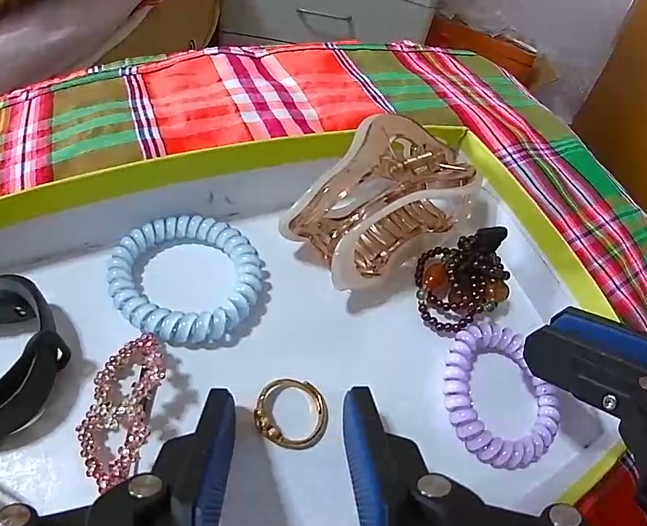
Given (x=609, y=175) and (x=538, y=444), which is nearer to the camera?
(x=538, y=444)

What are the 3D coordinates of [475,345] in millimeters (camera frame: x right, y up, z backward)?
(56, -29, -154)

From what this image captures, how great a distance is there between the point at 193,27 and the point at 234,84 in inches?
23.01

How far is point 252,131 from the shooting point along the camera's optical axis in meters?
0.20

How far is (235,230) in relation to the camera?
0.16 m

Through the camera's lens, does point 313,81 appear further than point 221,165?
Yes

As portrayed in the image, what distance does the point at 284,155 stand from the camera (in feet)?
0.54

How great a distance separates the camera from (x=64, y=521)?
0.213ft

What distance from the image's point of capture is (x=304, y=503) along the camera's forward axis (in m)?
0.11

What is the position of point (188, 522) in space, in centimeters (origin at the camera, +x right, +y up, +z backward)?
(-2.4, -4.7, -6.8)

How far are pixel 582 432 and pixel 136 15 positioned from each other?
0.66 meters

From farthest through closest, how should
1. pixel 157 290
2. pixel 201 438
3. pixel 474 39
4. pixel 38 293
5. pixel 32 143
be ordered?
pixel 474 39, pixel 32 143, pixel 157 290, pixel 38 293, pixel 201 438

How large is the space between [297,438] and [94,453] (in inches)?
2.35

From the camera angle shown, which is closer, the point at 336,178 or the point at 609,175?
the point at 336,178

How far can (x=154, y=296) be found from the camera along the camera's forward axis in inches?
5.59

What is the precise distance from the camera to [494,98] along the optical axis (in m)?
0.29

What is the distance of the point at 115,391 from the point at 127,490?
0.05 metres

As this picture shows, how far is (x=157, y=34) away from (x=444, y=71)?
49.3 centimetres

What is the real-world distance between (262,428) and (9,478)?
8.0 centimetres

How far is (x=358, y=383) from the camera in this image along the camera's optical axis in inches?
5.50

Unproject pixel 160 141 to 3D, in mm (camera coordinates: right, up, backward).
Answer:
(-73, 56, -186)

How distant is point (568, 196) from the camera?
23.8cm

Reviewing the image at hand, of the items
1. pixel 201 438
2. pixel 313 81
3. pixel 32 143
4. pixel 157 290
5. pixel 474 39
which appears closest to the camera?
pixel 201 438
